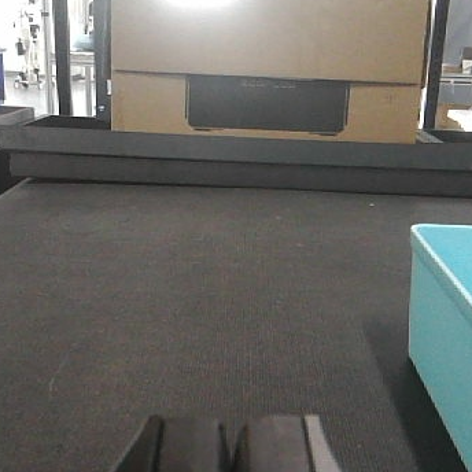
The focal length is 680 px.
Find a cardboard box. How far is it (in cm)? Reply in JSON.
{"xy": [270, 58], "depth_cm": 101.0}
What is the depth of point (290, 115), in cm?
103.5
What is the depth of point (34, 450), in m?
0.38
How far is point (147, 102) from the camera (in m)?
1.03
